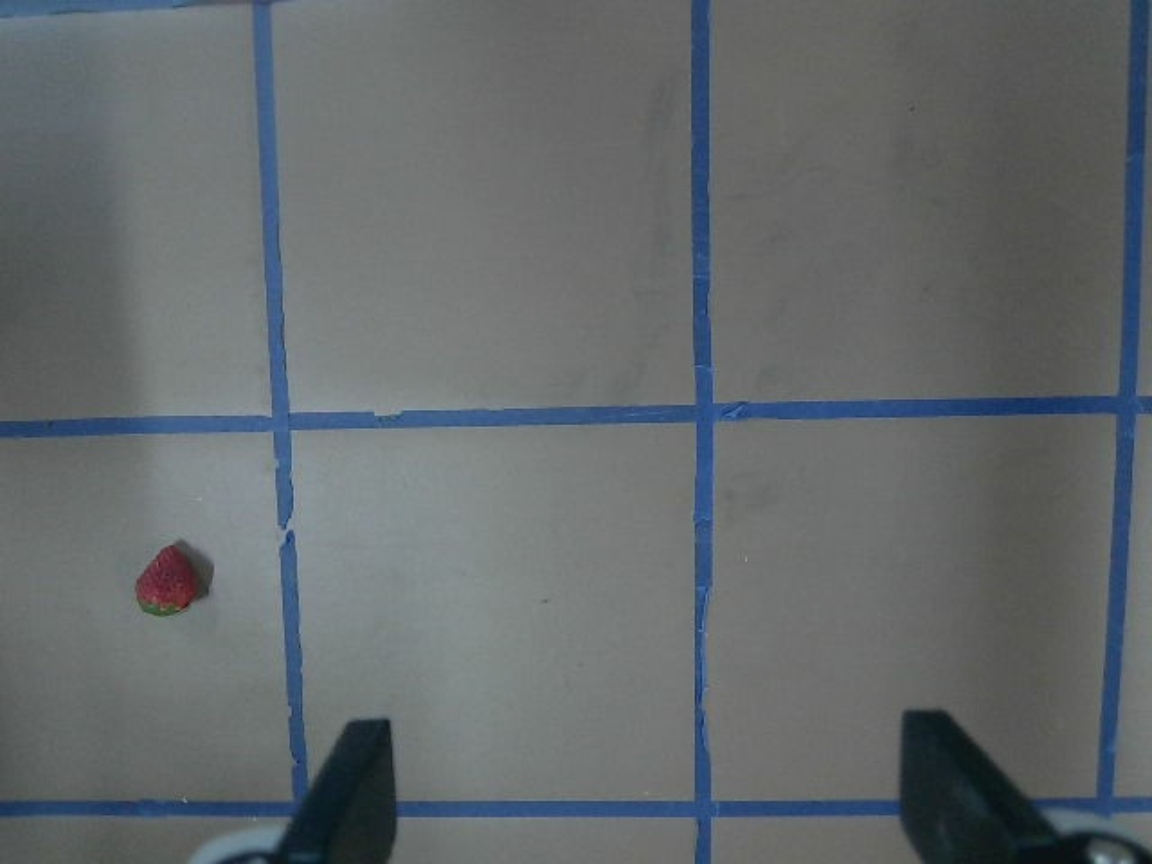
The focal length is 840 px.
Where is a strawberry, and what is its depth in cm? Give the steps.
Position in the image: (166, 585)
Endpoints: (148, 566), (187, 606)
Apparent size = √((187 − 148)² + (606 − 566)²) = 56 px
Actual size ≈ 3.1 cm
Depth = focal length × actual size / apparent size = 840 × 3.1 / 56 = 46.5 cm
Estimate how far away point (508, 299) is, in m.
0.472
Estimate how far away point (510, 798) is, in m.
0.500
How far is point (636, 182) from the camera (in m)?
0.464
